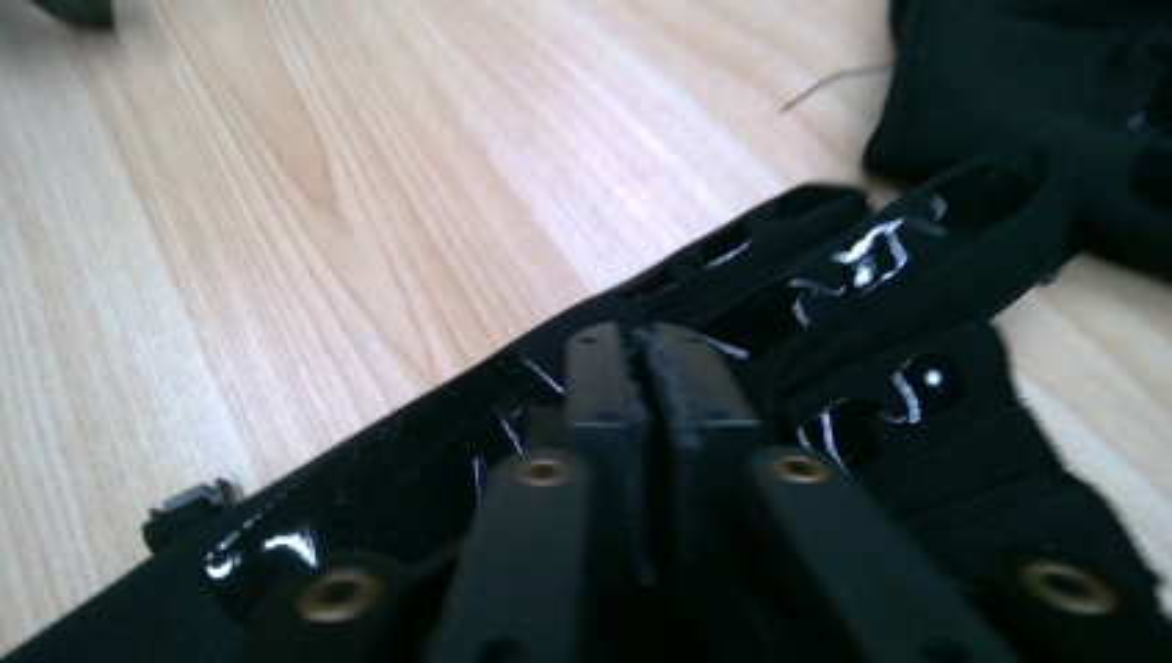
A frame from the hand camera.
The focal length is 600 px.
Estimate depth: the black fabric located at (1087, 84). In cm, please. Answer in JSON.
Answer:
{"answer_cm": 13.2}
